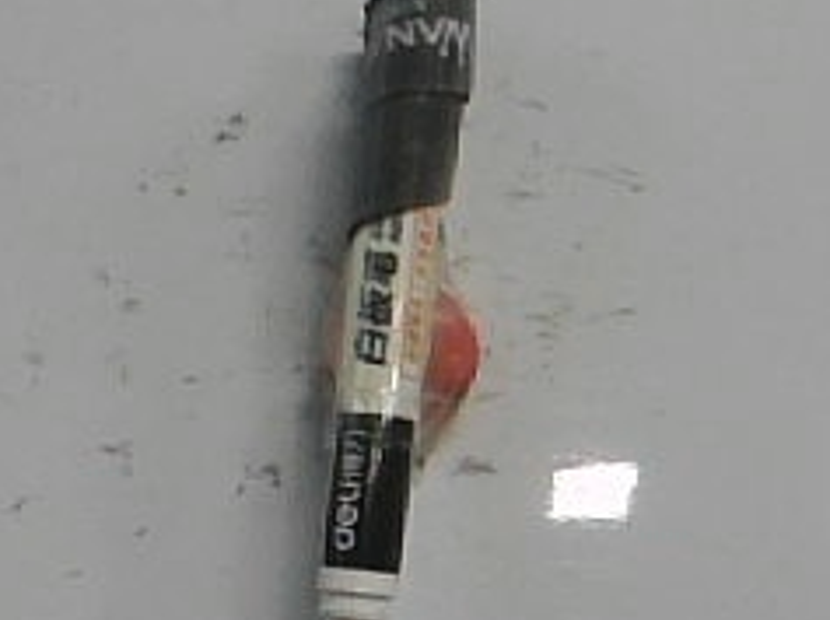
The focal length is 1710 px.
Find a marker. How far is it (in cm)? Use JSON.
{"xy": [418, 26], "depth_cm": 30.7}
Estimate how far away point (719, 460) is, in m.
0.333
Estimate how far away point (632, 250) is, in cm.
33.4
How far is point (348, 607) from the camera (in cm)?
30.3
